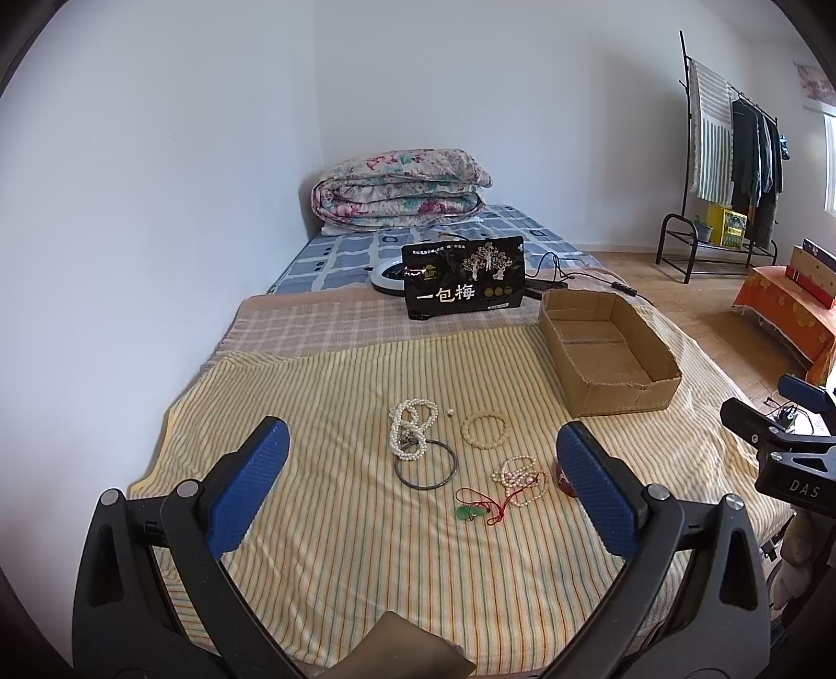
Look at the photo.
- Does the empty cardboard box at (606, 350) appear somewhere other than left of the photo's centre?
= yes
- With 12 o'clock as straight ahead, which is closer to the direction of the empty cardboard box at (606, 350) for a viewer at the camera looking where it looks: 3 o'clock or 9 o'clock?
= 3 o'clock
